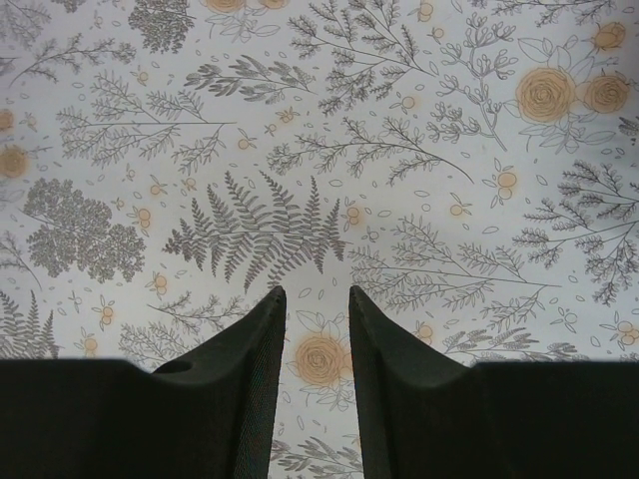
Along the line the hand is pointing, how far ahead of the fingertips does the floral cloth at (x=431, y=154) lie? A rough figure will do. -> approx. 16 cm
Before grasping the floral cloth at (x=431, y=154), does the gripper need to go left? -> nope
